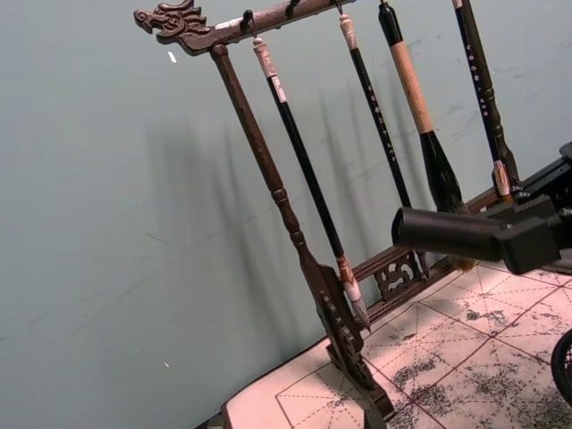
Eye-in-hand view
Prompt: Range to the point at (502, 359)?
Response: Roughly 40.7 centimeters.

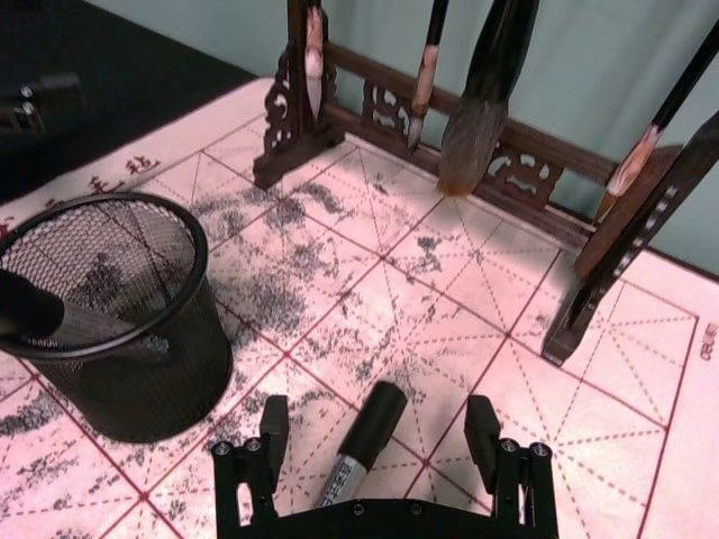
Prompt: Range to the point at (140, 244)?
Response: Roughly 22.9 centimeters.

